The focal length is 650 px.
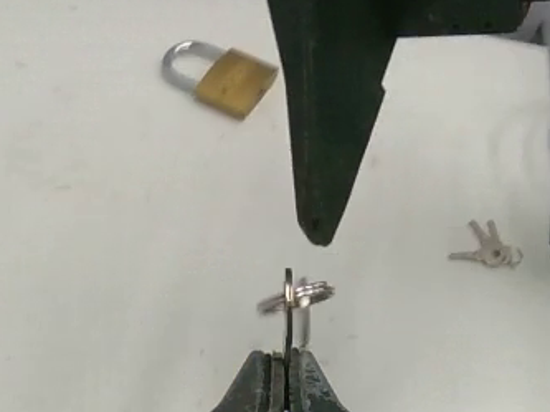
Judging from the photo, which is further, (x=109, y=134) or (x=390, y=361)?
(x=109, y=134)

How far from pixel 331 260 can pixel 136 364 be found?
169mm

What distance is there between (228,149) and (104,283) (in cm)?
16.2

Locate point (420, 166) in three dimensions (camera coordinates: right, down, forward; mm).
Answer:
(128, -34, 575)

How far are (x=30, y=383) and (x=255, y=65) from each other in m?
0.34

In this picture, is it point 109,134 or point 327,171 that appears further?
point 109,134

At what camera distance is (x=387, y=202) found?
1.795 ft

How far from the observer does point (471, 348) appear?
0.47 m

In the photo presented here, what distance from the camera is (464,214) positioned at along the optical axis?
1.793 ft

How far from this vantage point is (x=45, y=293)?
1.537 feet

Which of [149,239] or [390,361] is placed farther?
[149,239]

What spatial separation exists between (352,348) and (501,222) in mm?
181

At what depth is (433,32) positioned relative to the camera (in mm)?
205

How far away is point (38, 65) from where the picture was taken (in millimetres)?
610

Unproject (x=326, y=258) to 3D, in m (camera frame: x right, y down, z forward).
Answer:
(0.040, 0.042, 0.507)

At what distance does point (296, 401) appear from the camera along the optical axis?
0.11 meters

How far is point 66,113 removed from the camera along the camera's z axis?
57.7 cm
